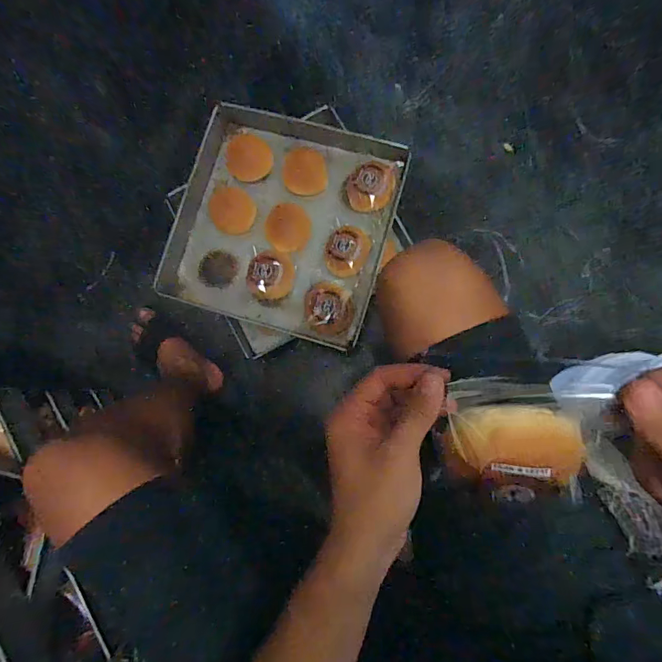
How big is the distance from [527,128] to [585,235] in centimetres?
25.5

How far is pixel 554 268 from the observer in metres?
0.891

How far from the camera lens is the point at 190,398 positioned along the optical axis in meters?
0.931

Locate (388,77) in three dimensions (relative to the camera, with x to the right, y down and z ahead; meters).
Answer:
(0.134, -0.586, 0.975)

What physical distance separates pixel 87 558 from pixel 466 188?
3.481 feet

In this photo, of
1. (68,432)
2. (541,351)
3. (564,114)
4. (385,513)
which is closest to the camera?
(385,513)

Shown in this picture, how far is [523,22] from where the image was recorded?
2.635ft

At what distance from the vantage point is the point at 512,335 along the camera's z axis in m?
0.972

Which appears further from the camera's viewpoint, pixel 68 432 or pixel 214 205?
pixel 214 205

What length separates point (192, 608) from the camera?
855 millimetres

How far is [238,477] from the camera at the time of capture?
90.6 centimetres

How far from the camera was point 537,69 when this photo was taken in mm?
828

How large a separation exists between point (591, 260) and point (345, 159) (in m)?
0.550

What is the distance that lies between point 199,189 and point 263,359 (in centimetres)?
39.4

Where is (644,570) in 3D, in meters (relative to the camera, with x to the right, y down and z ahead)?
(0.225, 0.171, 0.302)

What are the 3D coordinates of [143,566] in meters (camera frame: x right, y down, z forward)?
(-0.365, 0.460, 0.821)

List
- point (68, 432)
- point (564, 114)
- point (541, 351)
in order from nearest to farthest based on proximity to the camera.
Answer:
point (68, 432)
point (564, 114)
point (541, 351)

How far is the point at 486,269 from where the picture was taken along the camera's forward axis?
0.979 metres

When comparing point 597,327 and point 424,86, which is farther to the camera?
point 424,86

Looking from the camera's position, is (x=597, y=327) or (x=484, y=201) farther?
(x=484, y=201)

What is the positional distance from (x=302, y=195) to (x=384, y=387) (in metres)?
0.723

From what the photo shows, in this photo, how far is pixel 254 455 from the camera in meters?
0.920

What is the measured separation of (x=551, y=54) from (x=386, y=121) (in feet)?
1.193
